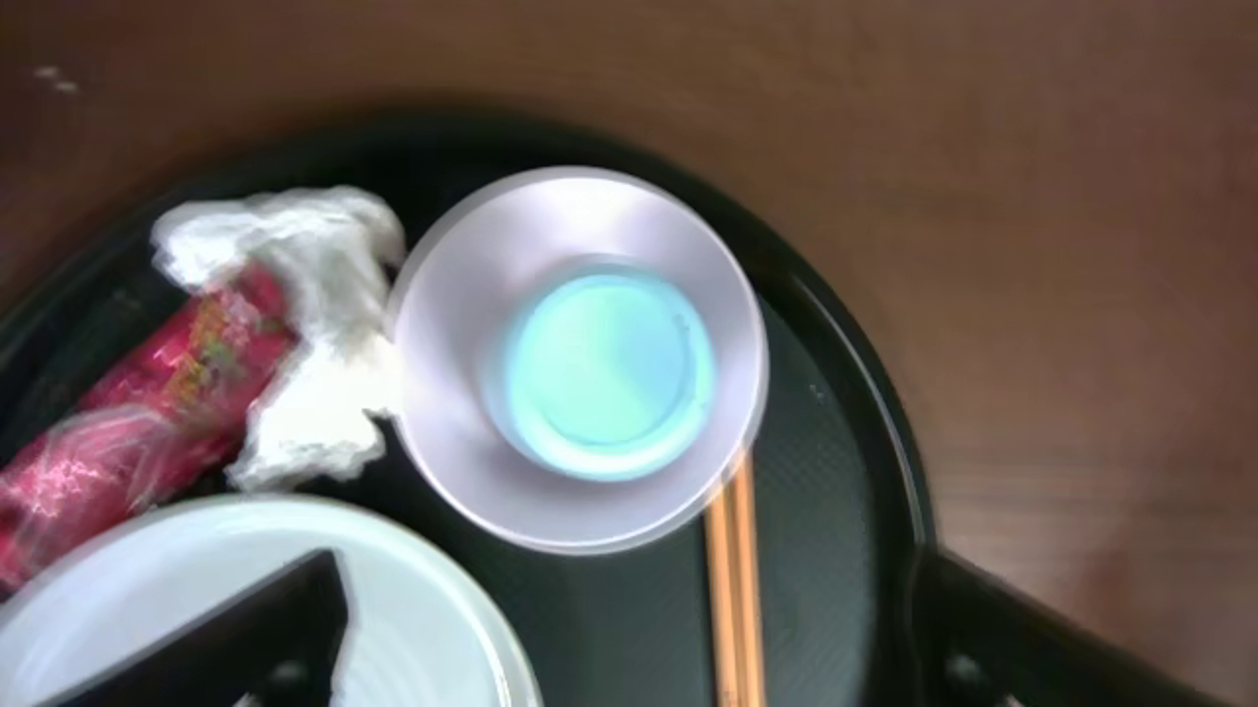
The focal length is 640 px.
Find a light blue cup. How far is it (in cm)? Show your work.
Position in the image: (600, 370)
Endpoints: (502, 368), (715, 384)
Size in pixels = √((715 - 502)² + (384 - 368)²) = 214 px
True size ≈ 5.6 cm
Distance = focal length × true size / size in pixels = 640 × 5.6 / 214 = 16.7 cm
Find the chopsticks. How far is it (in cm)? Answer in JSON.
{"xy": [732, 590], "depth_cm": 25.1}
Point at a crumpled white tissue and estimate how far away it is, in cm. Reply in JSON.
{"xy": [295, 297], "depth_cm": 21.4}
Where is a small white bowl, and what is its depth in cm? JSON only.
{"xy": [458, 403], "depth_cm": 20.9}
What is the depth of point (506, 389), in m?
0.161
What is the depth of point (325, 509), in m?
0.215
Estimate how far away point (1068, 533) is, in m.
0.285
